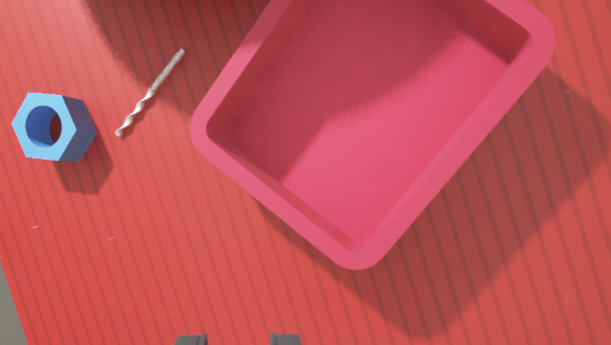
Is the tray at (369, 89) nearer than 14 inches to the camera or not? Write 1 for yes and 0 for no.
1
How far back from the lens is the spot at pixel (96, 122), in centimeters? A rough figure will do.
23
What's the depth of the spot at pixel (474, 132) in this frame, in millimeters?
175
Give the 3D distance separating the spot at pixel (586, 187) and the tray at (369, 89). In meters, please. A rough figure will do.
0.10
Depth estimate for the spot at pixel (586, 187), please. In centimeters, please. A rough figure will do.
20
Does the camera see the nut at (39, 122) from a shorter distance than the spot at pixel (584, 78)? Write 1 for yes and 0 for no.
0
